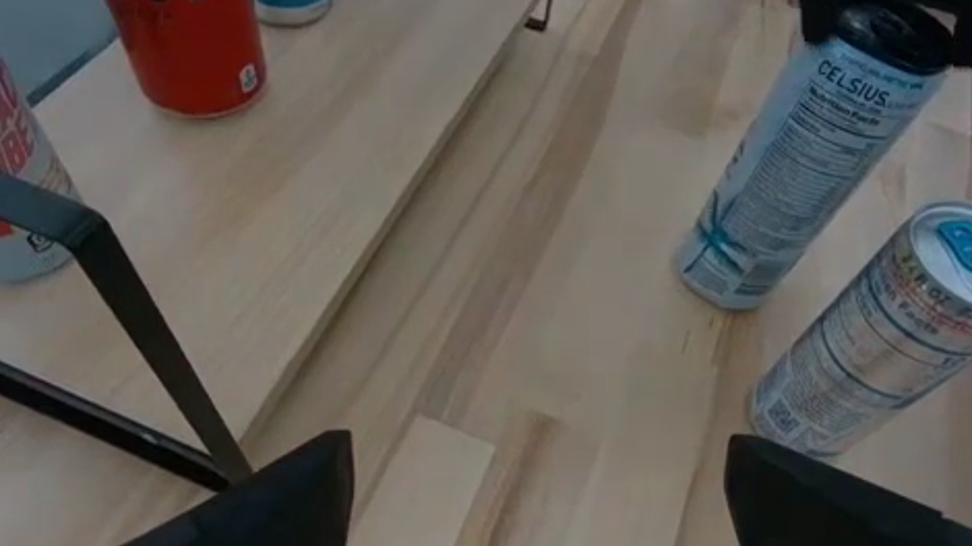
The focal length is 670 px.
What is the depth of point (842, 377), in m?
0.277
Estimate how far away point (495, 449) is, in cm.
32.4
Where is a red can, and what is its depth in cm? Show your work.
Location: (185, 15)
Edge pixels: (125, 45), (259, 45)
Size in pixels = 259 - 125 = 134 px
True size ≈ 6.1 cm
Depth = focal length · true size / size in pixels = 670 · 6.1 / 134 = 30.5 cm
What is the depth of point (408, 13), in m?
0.421
